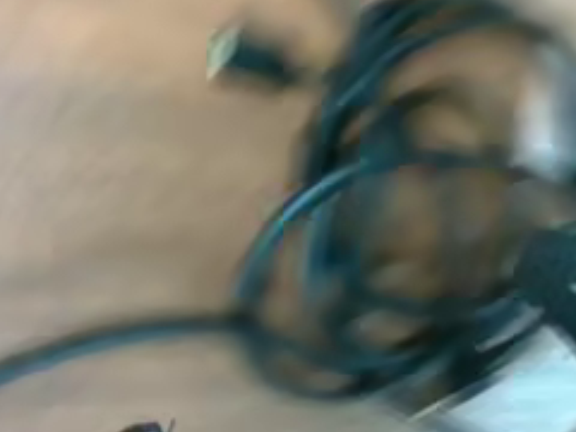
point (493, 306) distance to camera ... 270 millimetres
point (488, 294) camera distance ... 272 millimetres
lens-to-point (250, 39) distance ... 236 millimetres
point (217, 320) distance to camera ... 244 millimetres
